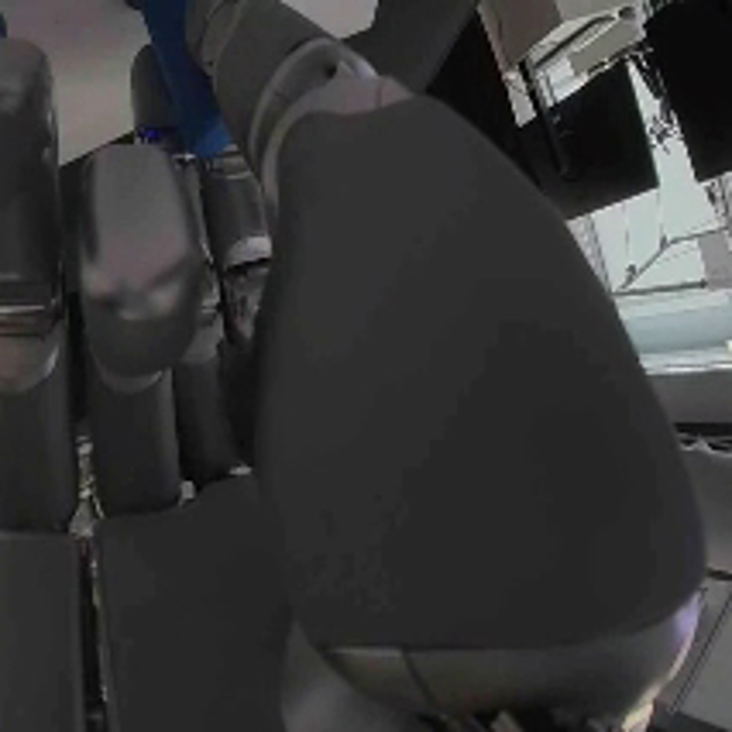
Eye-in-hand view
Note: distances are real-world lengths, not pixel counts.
The distance of pixel (472, 77) from pixel (616, 135) is about 1.7 feet.
Measured in 3D, the distance from pixel (63, 67) to pixel (699, 146) is 4.0 feet.
By my estimate, pixel (63, 67) is 0.4 feet from the camera.
A string stretched from pixel (479, 80) to pixel (692, 67) would measure 2.3 feet.
Seen from the camera, pixel (692, 67) lies at a depth of 2.7 feet.
In the comparison between pixel (479, 80) and pixel (699, 146), the closer to the camera is pixel (699, 146).
Pixel (510, 12) is at a depth of 4.2 feet.
From the viewpoint of this photo, pixel (472, 77) is 4.5 feet away.
